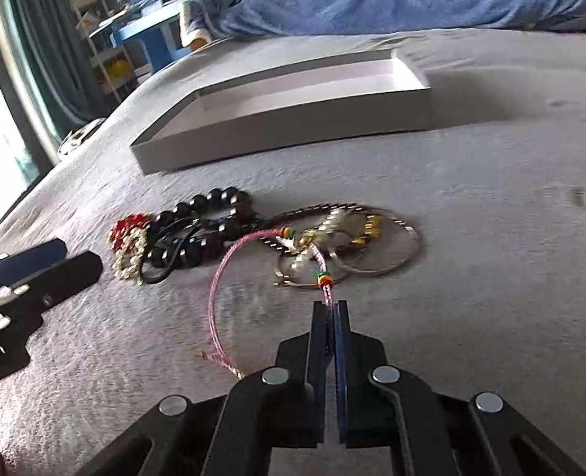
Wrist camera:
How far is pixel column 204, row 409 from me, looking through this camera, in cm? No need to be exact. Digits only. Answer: 7
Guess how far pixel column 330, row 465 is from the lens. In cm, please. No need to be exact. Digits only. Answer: 10
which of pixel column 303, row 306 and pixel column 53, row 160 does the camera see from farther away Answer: pixel column 53, row 160
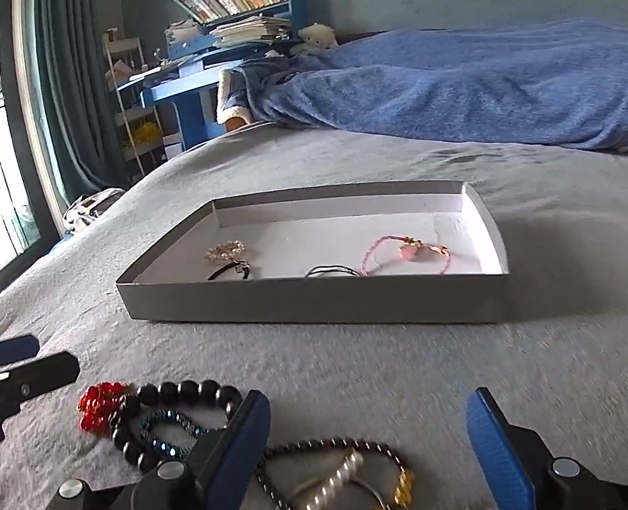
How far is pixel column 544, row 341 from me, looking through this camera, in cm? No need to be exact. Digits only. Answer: 19
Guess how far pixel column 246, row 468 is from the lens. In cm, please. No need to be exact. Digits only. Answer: 9
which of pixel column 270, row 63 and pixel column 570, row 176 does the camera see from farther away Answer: pixel column 270, row 63
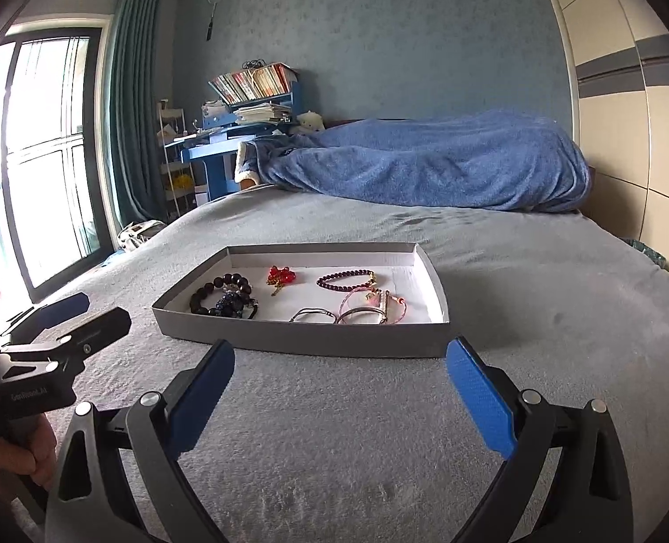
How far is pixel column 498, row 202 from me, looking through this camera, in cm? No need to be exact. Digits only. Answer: 75
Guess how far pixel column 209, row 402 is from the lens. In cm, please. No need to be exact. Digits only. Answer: 8
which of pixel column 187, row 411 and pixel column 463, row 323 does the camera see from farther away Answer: pixel column 463, row 323
